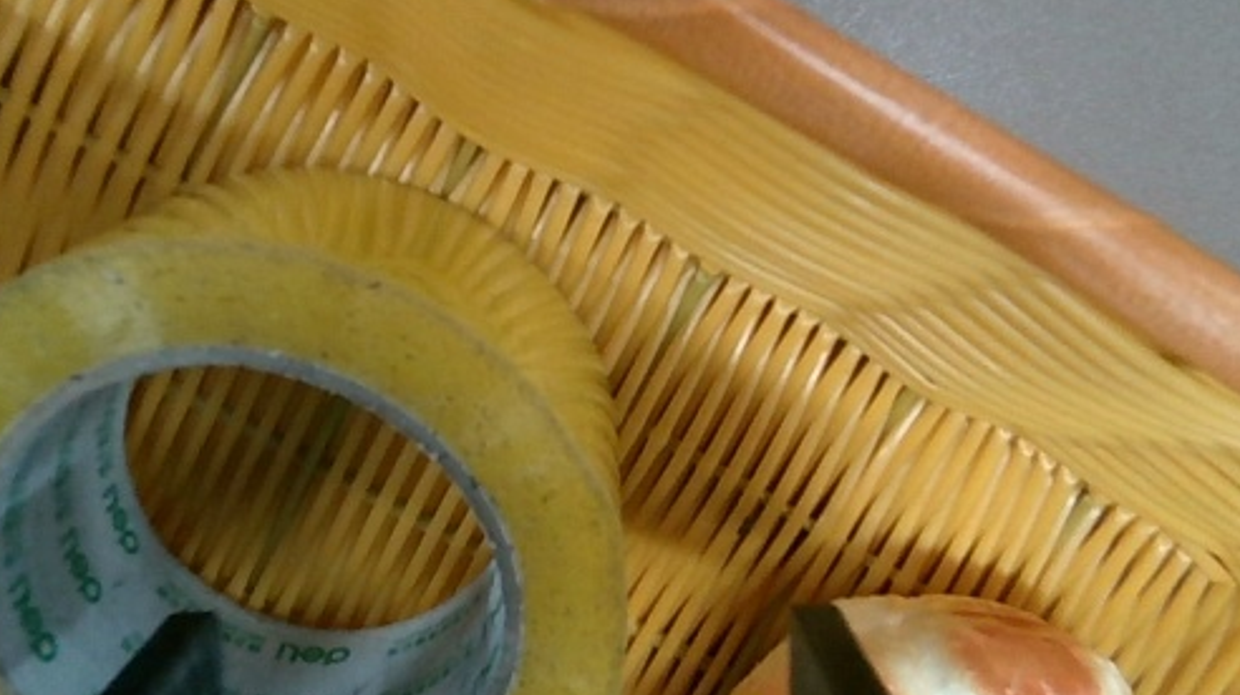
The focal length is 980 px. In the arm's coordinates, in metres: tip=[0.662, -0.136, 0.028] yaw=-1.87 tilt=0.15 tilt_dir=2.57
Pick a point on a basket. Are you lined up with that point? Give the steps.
Basket: at (911, 363)
Where the gripper would land: (508, 623)
Offset right in the image ~ 0.068 m
Offset up in the image ~ 0.041 m
Image right, in the arm's axes = (cos(yaw), sin(yaw)) = (cos(-1.87), sin(-1.87)) = (-0.295, -0.956)
Image up, in the arm's axes = (-sin(yaw), cos(yaw)) = (0.956, -0.295)
Move = offset right * image right + offset up * image up = 0.068 * (-0.295, -0.956) + 0.041 * (0.956, -0.295) = (0.019, -0.077) m
New position = tip + move = (0.662, -0.136) + (0.019, -0.077) = (0.681, -0.213) m
Distance to move = sqrt(0.019**2 + (-0.077)**2) = 0.079 m
Lined up (within 0.02 m)? 0.079 >= 0.02, so no
